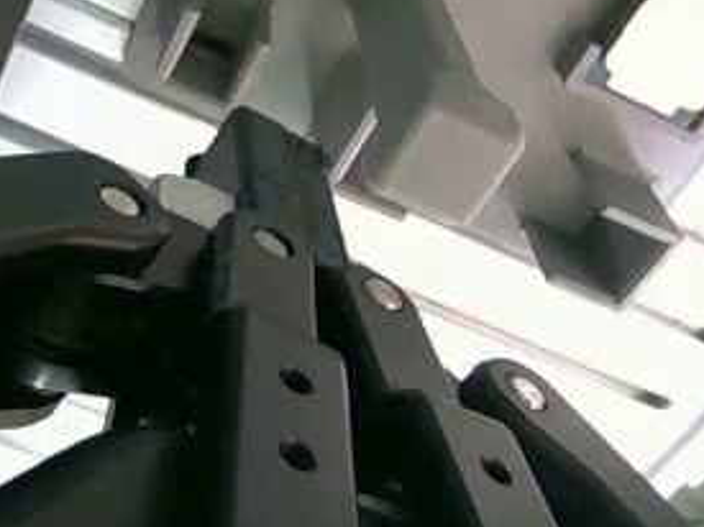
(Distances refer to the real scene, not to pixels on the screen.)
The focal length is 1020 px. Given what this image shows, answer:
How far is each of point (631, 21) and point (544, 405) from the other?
26.4 cm

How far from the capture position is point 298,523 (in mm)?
77

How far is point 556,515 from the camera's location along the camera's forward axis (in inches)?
4.42

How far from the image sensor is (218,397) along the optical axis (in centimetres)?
8.8

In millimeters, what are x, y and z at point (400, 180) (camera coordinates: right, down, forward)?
(11, -19, 239)

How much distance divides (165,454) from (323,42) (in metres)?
0.295

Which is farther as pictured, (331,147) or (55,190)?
(331,147)

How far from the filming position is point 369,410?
0.360ft

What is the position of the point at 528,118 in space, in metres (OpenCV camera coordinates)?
(0.065, -0.054, 0.390)

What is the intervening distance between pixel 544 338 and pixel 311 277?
0.350 meters

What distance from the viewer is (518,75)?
14.95 inches

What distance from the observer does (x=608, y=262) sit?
40.3cm

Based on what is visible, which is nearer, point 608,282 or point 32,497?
point 32,497

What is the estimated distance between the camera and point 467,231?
16.72 inches

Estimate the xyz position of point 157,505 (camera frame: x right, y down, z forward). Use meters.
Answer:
(-0.016, 0.019, 0.081)

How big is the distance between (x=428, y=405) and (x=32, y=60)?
0.989ft

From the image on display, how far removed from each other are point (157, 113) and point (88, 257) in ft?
0.941

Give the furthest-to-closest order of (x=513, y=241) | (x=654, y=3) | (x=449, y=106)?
(x=513, y=241), (x=654, y=3), (x=449, y=106)

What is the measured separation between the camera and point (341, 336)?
0.394 ft

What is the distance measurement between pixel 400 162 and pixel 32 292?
0.143m

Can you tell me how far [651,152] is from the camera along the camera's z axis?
0.404 meters

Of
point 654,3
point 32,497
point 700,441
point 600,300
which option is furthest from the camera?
point 700,441

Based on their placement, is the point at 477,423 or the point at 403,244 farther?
the point at 403,244
